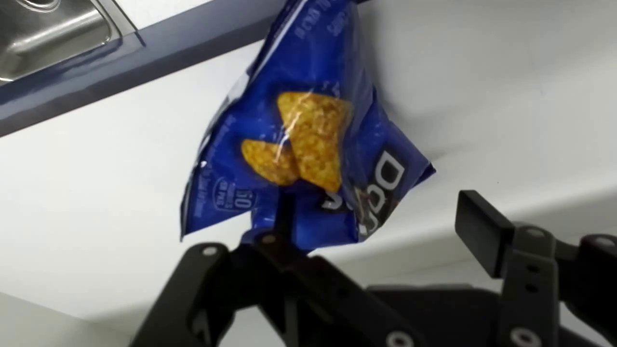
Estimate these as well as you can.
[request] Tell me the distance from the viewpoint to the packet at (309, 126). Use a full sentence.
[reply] The distance from the camera to the packet at (309, 126) is 0.134 m.
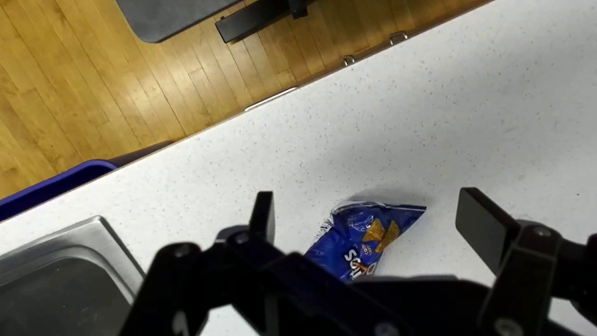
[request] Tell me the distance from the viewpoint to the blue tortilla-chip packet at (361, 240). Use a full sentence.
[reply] The distance from the camera to the blue tortilla-chip packet at (361, 240) is 0.417 m.
